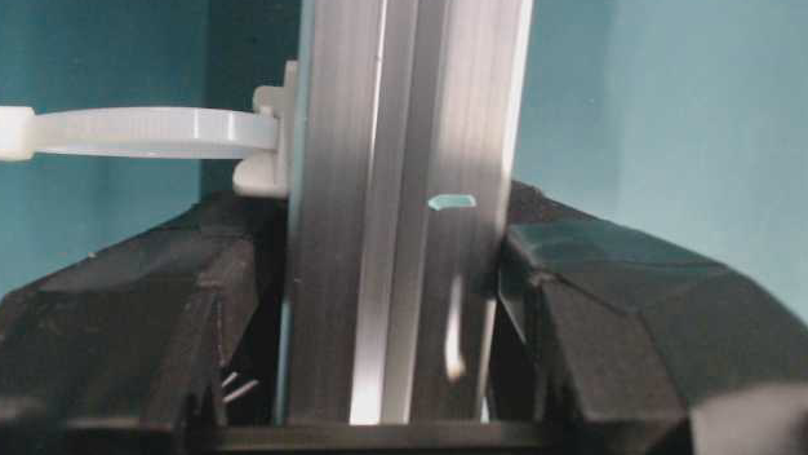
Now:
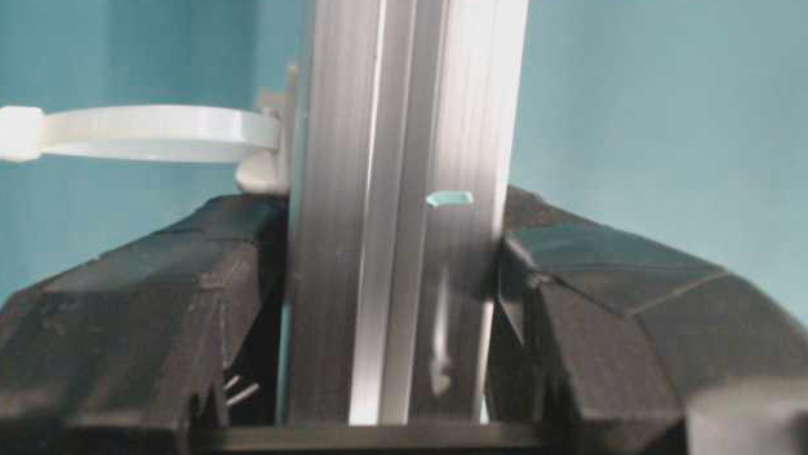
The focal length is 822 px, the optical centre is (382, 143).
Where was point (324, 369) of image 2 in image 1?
moved
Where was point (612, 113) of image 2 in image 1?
out of view
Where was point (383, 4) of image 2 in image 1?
moved
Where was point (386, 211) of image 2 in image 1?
moved
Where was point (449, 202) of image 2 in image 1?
moved
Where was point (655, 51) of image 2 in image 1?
out of view
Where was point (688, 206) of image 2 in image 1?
out of view
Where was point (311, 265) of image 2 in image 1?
moved
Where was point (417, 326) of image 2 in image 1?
moved
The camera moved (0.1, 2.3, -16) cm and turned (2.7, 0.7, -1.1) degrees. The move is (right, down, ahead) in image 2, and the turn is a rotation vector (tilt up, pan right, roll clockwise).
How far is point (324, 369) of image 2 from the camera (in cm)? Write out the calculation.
In image 1: it moved, so can't triangulate
Estimated depth ≈ 11.2 cm
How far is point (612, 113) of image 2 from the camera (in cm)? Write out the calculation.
In image 1: out of view, so can't triangulate
Estimated depth ≈ 33.3 cm
